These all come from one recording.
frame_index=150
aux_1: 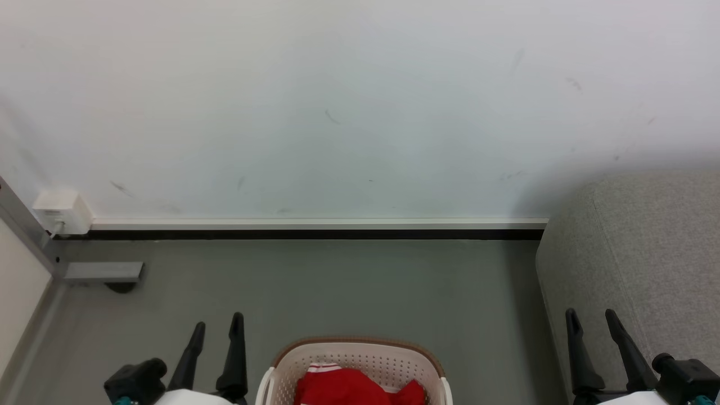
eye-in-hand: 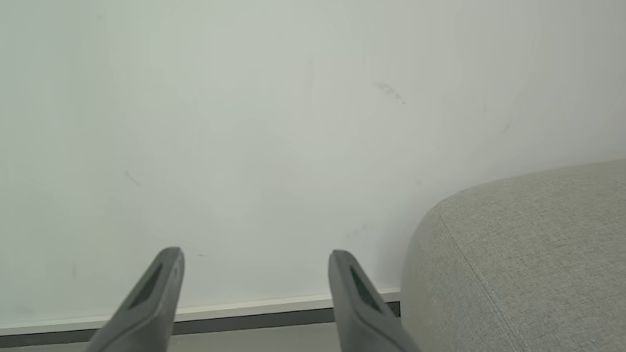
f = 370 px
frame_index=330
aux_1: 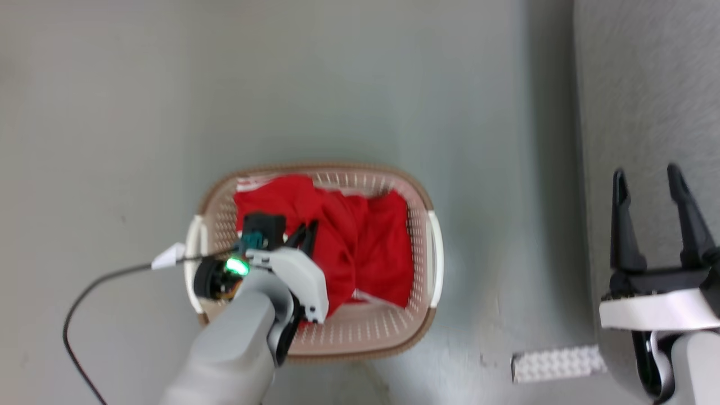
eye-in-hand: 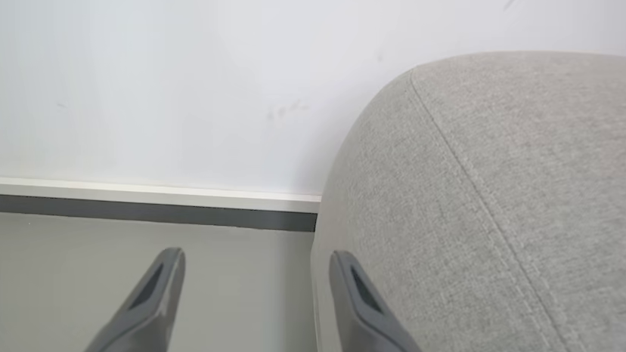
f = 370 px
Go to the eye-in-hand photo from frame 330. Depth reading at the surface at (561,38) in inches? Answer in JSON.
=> {"estimate_in": 17.9}
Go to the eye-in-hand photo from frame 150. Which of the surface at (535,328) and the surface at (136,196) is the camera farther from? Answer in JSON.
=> {"estimate": "surface at (136,196)"}
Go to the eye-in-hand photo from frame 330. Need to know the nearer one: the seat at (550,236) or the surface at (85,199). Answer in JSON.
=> {"estimate": "seat at (550,236)"}
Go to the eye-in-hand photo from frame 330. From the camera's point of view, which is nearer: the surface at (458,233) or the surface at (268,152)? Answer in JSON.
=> {"estimate": "surface at (458,233)"}
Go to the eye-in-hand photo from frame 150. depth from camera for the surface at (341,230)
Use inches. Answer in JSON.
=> {"estimate_in": 25.3}
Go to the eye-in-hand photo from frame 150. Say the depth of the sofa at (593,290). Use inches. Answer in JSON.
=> {"estimate_in": 10.8}
